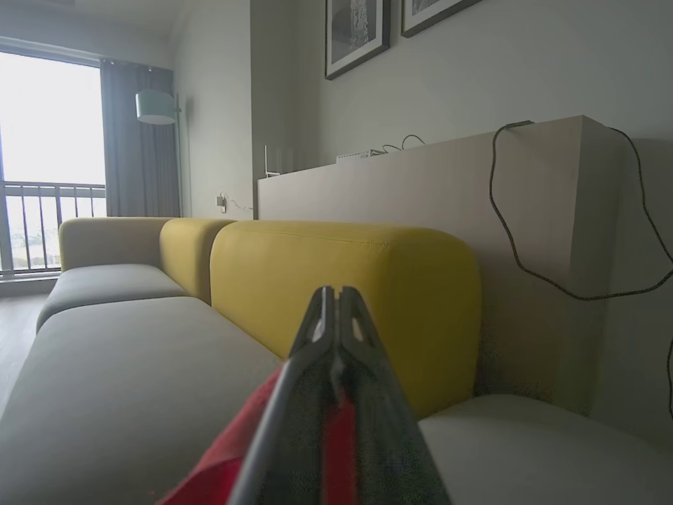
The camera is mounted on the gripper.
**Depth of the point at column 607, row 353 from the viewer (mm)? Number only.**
782

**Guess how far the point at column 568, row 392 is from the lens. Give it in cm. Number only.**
68.0

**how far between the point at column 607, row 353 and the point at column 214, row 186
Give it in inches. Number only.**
90.5

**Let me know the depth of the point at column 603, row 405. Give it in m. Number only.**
0.786

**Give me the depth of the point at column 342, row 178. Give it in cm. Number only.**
123.4

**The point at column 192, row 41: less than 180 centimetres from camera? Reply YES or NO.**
NO

